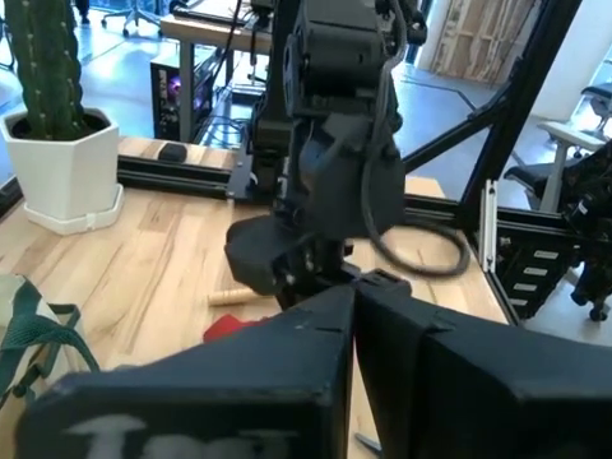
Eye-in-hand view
Query: Camera-to-point at (588, 361) range? (in inches)
Result: ~2in
Query: Say the depth of the point at (158, 161). (in inches)
Result: ~29in
Query: Can you estimate how far the point at (273, 166) is from the point at (344, 50)? (in inches)
Result: ~17in
Query: What is the distance between the camera and the point at (54, 106)? (in inches)
Result: ~20in
Query: How far is the point at (193, 328) from me, looking through this camera? (in inches)
Result: ~19in
Query: At what distance from the camera does the point at (344, 50) appear? (in inches)
Result: ~10in
Query: The point at (274, 406) from the point at (54, 106), distance? (in inches)
Result: ~23in
